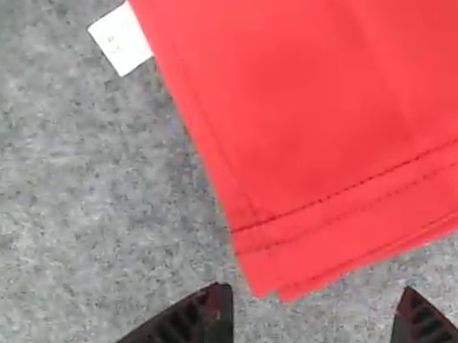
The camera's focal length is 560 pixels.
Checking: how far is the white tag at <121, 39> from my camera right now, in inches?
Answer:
approximately 5.5 inches
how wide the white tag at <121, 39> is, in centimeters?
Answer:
approximately 1.1 centimeters
